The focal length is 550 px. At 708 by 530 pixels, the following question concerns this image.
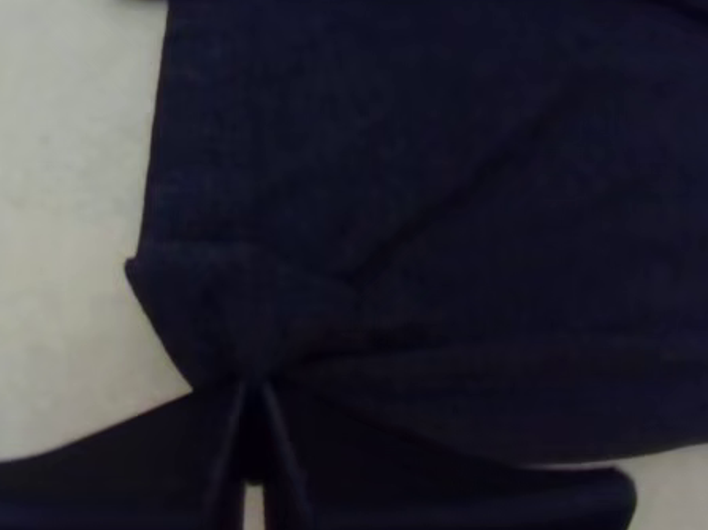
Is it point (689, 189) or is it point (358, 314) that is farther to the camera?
point (689, 189)

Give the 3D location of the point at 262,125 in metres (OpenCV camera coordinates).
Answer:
(-0.025, -0.039, 0.148)

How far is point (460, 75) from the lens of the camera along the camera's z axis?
16.2 centimetres

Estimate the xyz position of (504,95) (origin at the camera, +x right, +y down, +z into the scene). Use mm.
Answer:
(49, -52, 163)

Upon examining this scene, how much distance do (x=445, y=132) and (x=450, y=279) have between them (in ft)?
0.141

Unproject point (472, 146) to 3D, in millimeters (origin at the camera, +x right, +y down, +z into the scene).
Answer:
(36, -35, 158)

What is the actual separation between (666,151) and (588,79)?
0.130ft

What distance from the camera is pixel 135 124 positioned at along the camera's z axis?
14.2cm

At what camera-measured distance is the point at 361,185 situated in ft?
0.491

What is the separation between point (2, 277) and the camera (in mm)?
127

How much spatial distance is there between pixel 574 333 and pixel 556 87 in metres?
0.079

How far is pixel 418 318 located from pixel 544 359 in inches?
1.61

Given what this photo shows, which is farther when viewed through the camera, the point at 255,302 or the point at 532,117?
the point at 532,117

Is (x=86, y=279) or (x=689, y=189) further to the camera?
(x=689, y=189)

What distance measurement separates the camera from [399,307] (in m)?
0.147

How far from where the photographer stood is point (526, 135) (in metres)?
0.163

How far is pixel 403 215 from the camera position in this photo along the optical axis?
0.150 meters

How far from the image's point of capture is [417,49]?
161 mm

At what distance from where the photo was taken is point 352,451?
0.064 metres

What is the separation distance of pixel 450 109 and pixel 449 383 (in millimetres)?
79

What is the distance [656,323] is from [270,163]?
13.4 cm
